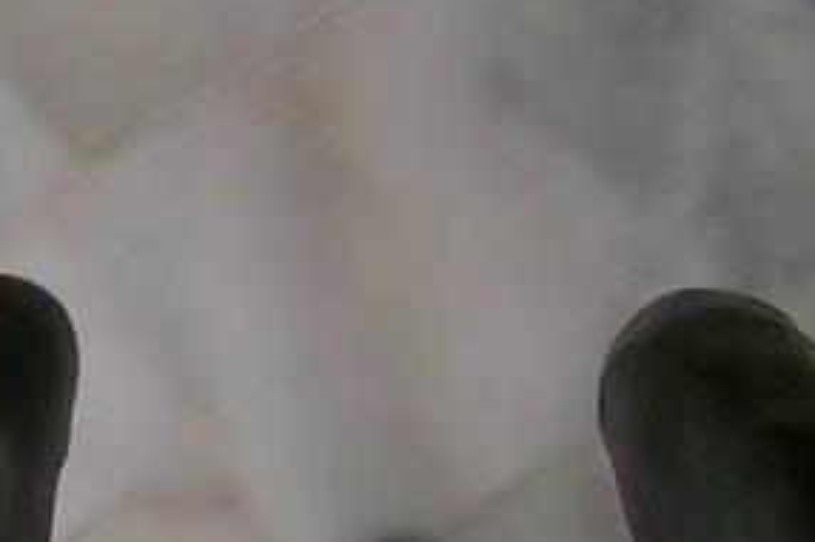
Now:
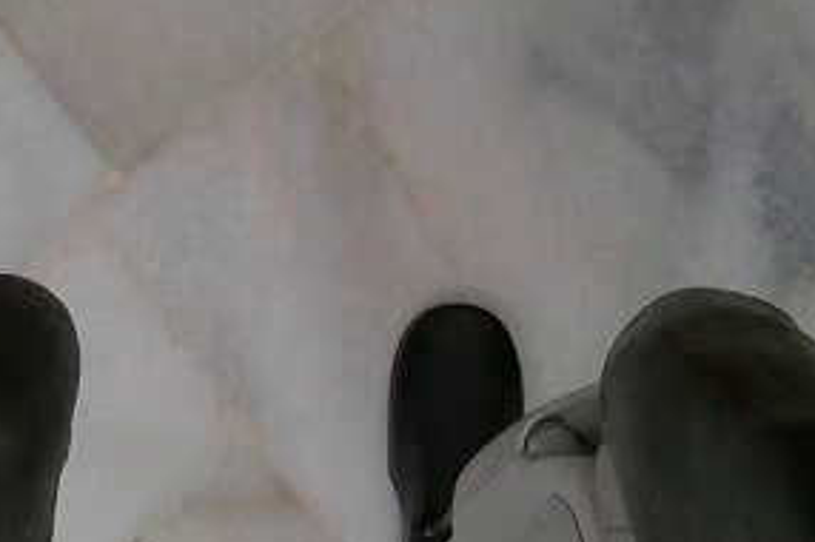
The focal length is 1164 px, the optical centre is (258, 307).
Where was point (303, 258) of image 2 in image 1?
[257, 261]
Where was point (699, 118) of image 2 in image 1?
[652, 145]
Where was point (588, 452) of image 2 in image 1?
moved
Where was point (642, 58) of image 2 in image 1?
[600, 83]
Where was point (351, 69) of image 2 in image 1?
[315, 78]
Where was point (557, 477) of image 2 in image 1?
moved
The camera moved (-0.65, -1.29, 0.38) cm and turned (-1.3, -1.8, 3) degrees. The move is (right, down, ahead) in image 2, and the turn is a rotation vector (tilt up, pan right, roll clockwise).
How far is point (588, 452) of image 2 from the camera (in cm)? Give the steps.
In image 1: it moved, so can't triangulate
Depth by eye ≈ 27.4 cm
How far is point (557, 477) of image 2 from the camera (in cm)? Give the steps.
In image 1: it moved, so can't triangulate
Depth by eye ≈ 27.3 cm
